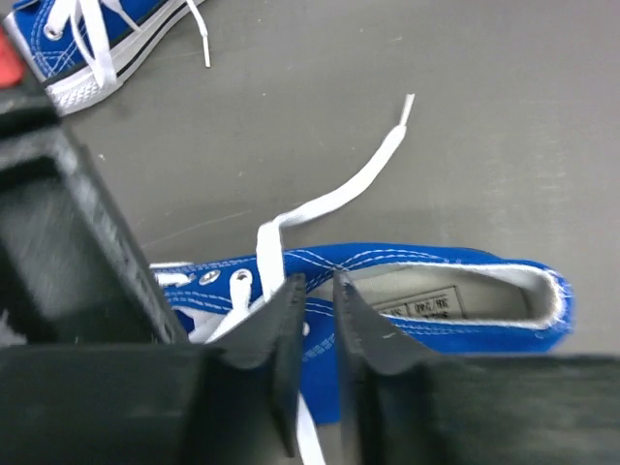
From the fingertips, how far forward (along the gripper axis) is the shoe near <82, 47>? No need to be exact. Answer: Approximately 6 inches
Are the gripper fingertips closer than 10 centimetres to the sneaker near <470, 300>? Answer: Yes
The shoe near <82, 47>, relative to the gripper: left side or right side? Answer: Left
